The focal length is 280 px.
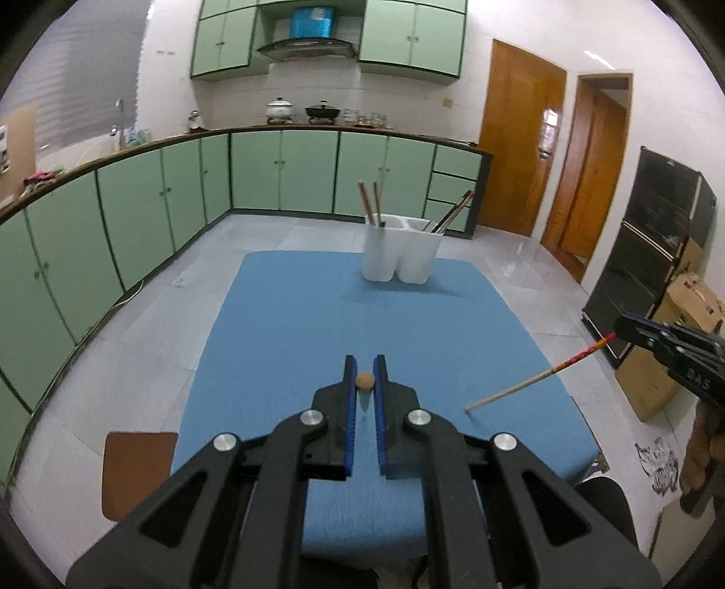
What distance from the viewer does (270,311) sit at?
45.4 centimetres

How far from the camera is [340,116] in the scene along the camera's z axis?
6.668ft

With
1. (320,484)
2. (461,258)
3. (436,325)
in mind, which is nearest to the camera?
(320,484)

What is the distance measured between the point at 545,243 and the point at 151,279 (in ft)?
11.61

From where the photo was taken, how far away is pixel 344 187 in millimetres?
2067

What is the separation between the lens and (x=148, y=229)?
3.881 ft

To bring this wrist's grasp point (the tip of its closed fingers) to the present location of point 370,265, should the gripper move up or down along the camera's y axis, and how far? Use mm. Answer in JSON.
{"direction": "up", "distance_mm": 98}

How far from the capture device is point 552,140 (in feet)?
6.70

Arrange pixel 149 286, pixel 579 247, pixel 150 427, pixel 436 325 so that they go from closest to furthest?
pixel 436 325 < pixel 150 427 < pixel 149 286 < pixel 579 247

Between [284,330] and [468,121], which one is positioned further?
[468,121]

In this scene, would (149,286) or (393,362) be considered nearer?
(393,362)

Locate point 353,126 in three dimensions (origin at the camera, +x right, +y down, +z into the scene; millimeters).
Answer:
(-87, -1340, 1887)

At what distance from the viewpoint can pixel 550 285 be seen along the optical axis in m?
1.78

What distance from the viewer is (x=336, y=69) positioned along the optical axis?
189.0 cm

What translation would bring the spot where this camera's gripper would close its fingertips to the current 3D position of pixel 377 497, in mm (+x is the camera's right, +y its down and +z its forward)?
(13, 171, 102)

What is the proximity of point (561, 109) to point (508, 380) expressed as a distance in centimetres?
308.0

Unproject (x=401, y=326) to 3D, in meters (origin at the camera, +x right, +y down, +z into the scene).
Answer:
(0.062, 0.048, 0.462)

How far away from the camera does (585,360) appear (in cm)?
113.0

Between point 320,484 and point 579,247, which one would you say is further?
point 579,247

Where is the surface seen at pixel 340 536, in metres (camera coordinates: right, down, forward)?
(-0.023, 0.229, 0.193)

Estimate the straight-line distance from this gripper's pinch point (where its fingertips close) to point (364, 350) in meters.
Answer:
0.28

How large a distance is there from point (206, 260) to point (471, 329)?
1.61 metres

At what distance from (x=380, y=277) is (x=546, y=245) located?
2.86 metres

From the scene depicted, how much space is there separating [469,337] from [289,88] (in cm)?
269.7

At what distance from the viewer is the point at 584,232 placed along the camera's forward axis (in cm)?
236.5

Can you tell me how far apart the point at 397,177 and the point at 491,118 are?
1231 millimetres

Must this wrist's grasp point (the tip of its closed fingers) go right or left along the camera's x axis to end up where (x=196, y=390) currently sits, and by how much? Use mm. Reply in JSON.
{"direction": "left", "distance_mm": 221}
